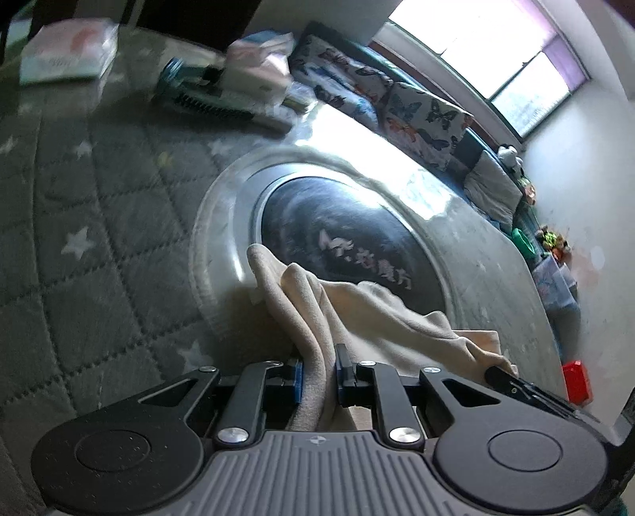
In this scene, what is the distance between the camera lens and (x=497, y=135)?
7.880ft

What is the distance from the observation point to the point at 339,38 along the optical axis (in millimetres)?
1391

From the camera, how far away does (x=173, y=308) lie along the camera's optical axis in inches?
6.30

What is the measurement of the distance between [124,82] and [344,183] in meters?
0.310

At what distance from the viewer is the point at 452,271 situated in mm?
380

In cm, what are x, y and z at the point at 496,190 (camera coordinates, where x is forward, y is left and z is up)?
(198.6, -141.9, 71.7)

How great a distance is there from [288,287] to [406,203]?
311 mm

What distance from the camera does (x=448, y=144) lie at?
1786mm

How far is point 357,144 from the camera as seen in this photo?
43.6cm

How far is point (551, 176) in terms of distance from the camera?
210.0 centimetres

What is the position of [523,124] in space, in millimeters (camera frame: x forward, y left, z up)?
(2347, -2265, 1726)

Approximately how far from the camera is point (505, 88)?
2.092m

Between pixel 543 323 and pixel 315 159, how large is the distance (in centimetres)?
63.3

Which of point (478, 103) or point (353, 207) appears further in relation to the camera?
point (478, 103)

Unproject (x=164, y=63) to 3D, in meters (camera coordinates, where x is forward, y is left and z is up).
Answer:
(0.295, 0.223, 0.312)

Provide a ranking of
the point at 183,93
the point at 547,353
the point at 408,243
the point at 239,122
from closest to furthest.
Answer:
the point at 183,93
the point at 239,122
the point at 408,243
the point at 547,353

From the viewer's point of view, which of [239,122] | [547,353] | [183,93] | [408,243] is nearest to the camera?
[183,93]

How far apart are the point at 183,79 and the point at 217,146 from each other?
0.422ft

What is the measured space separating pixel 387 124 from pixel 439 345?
1823 mm

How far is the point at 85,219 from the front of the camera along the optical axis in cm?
14.9

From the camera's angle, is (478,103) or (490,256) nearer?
(490,256)

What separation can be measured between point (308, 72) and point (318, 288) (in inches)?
63.70

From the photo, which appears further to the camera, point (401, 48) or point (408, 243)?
point (401, 48)
